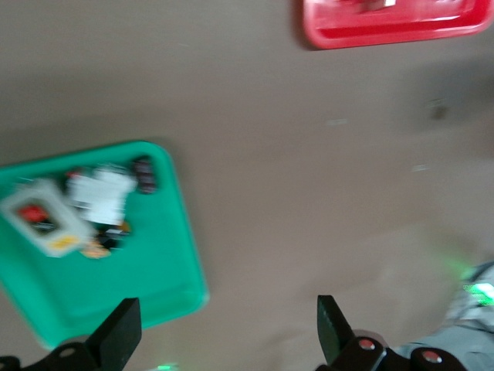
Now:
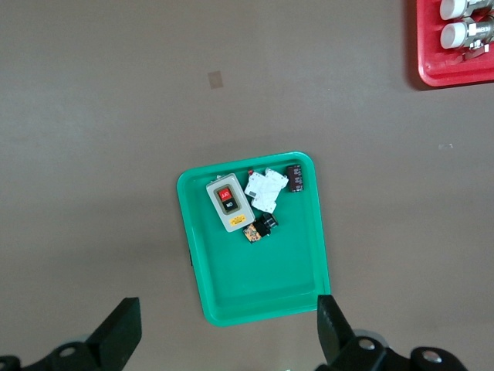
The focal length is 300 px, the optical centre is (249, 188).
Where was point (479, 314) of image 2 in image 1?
[356, 282]
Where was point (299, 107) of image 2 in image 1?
[140, 73]
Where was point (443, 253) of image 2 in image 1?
[327, 234]
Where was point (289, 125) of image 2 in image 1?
[130, 100]
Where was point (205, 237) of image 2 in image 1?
[29, 258]
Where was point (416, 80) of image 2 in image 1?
[304, 37]
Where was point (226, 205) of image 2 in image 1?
[39, 226]
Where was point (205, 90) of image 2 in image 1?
out of view
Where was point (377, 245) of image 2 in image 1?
[258, 236]
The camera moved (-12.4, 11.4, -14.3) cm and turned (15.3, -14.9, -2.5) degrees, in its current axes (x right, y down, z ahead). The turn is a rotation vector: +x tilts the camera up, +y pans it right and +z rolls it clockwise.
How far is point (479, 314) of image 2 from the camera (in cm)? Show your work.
Same point in image 1: (356, 282)
Lens distortion: small
Without the rotation = (356, 282) rotated by (-15.3, 14.9, 2.5) degrees = (474, 414)
Parallax in y = 414 − 314 = 100 px
Pixels from centre = 414 − 188 = 226 px
Depth = (focal length × move down − pixels from centre × move ahead) / parallax = (300 × 11.4 − 226 × (-14.3)) / 100 = (3420 − (-3231.8)) / 100 = 6651.8 / 100 = 66.5 cm
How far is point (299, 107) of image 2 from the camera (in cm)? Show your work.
Same point in image 1: (140, 73)
Lens distortion: small
Without the rotation = (140, 73) rotated by (-15.3, 14.9, 2.5) degrees = (229, 160)
Parallax in x = 229 − 299 = -70 px
Pixels from centre = 229 − 249 = -20 px
Depth = (focal length × move right − pixels from centre × move ahead) / parallax = (300 × (-12.4) − (-20) × (-14.3)) / (-70) = (-3720 − 286) / (-70) = -4006 / (-70) = 57.2 cm
